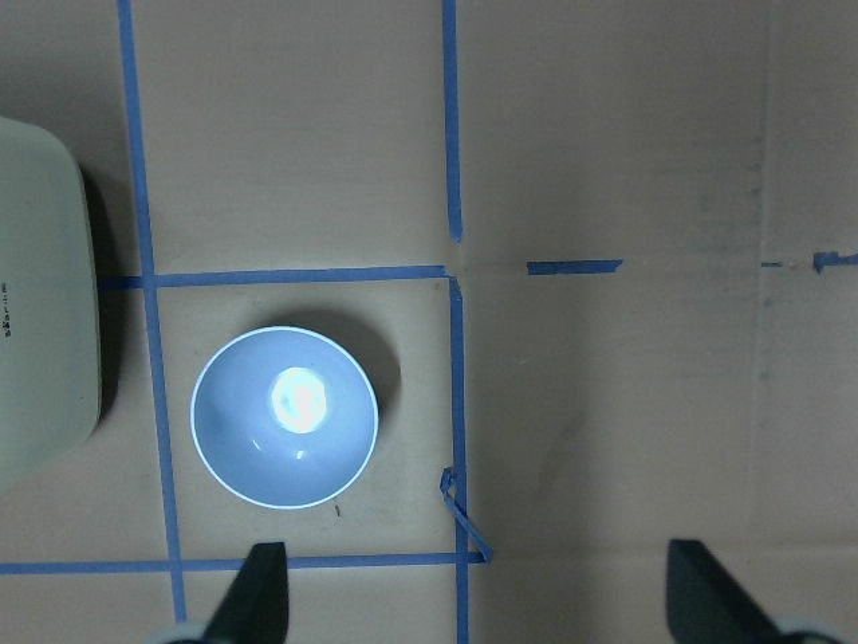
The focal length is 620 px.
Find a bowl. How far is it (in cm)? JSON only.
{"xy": [284, 408], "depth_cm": 49.5}
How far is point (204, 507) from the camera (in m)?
0.51
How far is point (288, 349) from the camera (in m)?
0.47
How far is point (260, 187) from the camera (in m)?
0.47
